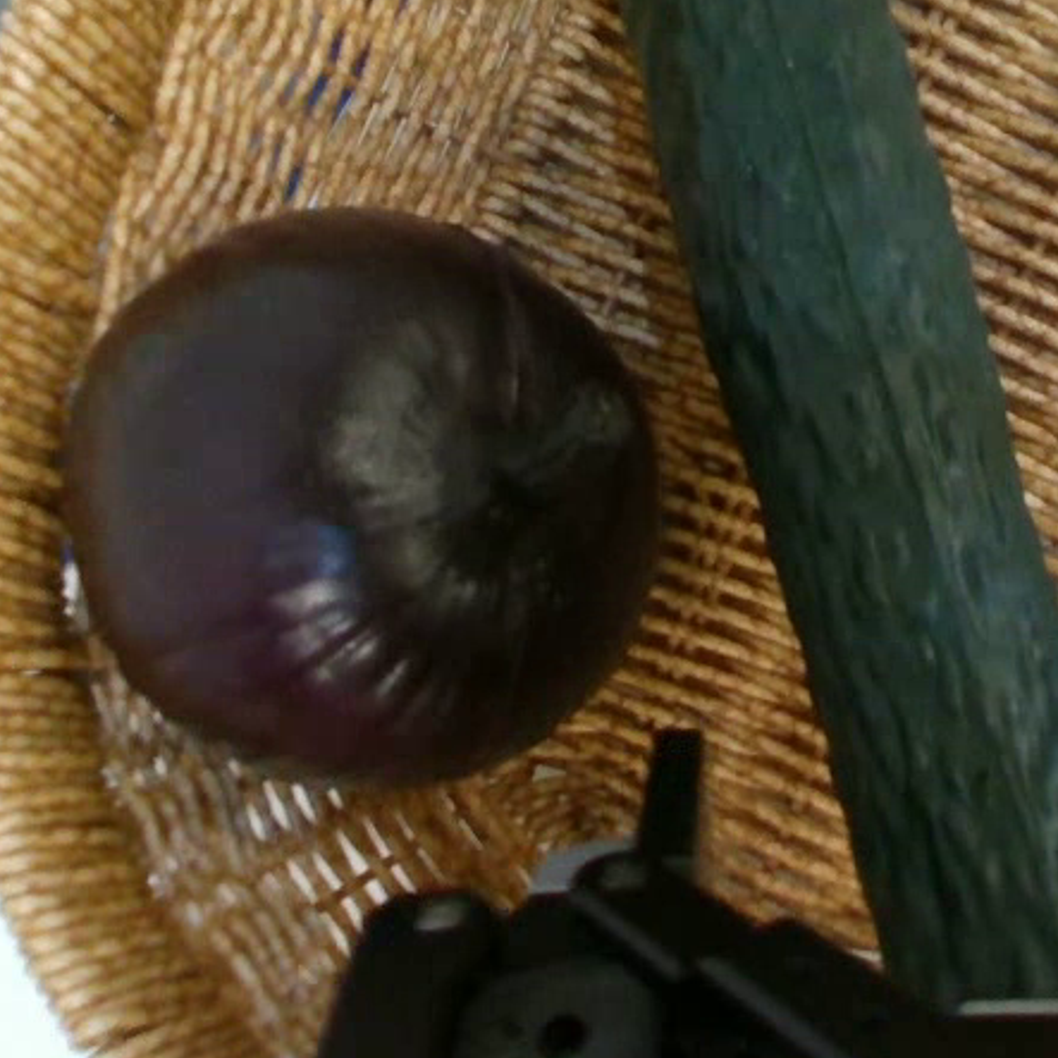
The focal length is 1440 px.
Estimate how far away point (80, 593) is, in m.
0.20
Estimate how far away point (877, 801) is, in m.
0.18
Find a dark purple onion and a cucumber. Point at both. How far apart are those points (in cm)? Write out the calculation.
Dark purple onion: at (354, 493), depth ~ 17.7 cm
Cucumber: at (906, 502), depth ~ 18.2 cm
Gap across the image ~ 6.8 cm
Depth gap = 18.2 - 17.7 = 0.5 cm
Distance = sqrt(gap across the image**2 + depth gap**2) = sqrt(6.8**2 + 0.5**2) = 6.8 cm
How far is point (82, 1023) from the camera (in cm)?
18.1
